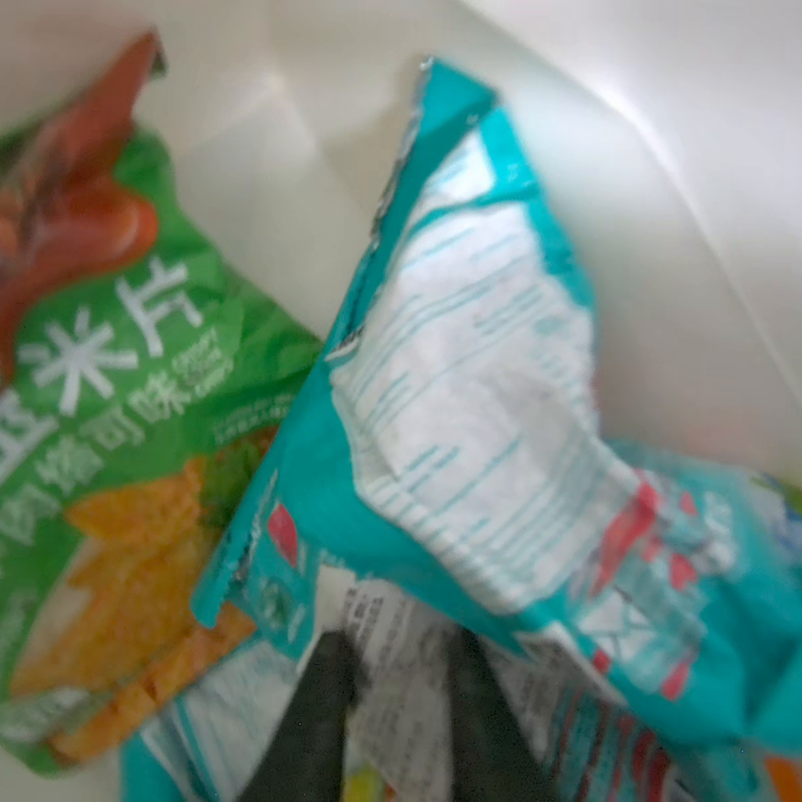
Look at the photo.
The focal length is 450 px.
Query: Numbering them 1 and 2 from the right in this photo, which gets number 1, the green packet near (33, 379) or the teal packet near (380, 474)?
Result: the teal packet
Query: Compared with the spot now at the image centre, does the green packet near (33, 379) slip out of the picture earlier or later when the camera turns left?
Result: later
